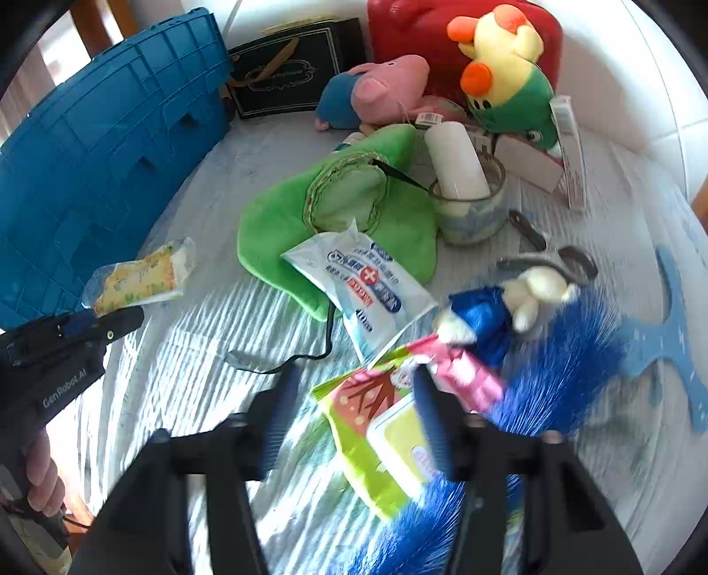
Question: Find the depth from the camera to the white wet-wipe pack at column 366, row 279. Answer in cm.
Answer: 18.3 centimetres

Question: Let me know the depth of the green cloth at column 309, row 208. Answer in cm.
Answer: 22.4 centimetres

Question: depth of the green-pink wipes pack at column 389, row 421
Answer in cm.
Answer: 15.0 centimetres

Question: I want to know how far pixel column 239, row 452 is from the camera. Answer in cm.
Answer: 6.5 centimetres

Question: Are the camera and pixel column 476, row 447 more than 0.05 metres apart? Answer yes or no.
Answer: yes

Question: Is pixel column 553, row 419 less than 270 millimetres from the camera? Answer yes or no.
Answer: yes

